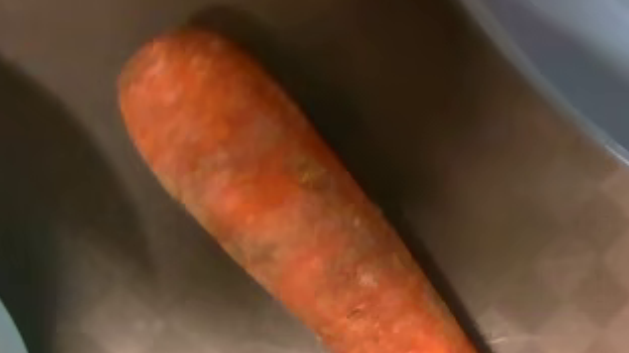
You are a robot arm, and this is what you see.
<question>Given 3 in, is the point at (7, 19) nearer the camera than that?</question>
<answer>no</answer>
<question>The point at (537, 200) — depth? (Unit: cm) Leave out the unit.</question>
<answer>14.6</answer>
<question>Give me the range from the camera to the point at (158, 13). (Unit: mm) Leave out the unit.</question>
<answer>145</answer>
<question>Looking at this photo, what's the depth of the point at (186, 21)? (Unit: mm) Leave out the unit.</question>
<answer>145</answer>
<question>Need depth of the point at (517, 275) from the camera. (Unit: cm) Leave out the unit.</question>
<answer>14.6</answer>
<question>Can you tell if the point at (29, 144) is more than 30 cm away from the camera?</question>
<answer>no</answer>
